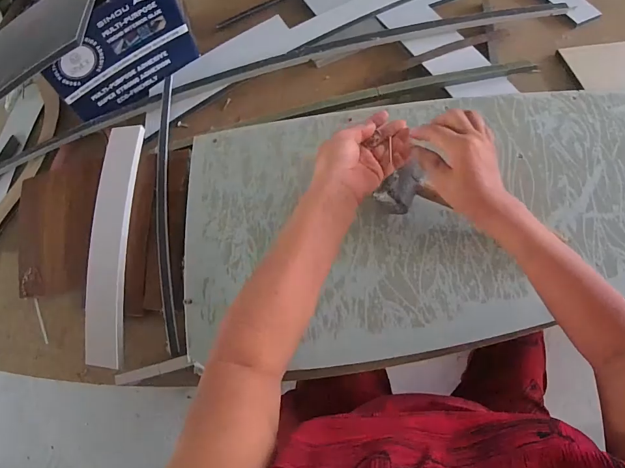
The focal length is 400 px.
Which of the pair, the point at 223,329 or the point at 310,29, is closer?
the point at 223,329

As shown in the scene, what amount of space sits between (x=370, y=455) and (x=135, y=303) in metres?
0.466

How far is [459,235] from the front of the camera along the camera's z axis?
495 mm

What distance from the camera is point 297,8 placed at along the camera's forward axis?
752 millimetres

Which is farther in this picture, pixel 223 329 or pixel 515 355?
pixel 515 355

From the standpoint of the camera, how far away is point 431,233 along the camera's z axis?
1.649 ft

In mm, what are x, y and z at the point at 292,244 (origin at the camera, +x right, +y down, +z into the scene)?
(-20, 11, 385)

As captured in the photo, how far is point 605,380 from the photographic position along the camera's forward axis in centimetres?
27.8

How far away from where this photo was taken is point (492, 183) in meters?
0.359

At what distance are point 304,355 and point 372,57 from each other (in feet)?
1.757

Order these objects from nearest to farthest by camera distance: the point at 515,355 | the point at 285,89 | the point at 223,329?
the point at 223,329 < the point at 515,355 < the point at 285,89

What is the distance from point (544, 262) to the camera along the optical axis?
0.325 metres

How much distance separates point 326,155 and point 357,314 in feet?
0.645

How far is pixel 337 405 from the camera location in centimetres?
52.6

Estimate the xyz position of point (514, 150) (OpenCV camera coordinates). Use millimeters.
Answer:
(294, -120, 524)

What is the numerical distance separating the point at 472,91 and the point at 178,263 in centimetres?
54.5

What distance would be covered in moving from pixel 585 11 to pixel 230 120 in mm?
788

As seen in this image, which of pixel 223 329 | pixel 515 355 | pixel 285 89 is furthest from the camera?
pixel 285 89

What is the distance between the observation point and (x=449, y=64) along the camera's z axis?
626mm

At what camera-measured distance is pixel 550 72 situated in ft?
1.933

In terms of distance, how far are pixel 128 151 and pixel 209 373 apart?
45.2cm

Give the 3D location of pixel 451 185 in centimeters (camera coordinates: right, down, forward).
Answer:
(13.3, -4.6, 36.7)

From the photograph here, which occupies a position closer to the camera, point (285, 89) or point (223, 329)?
point (223, 329)
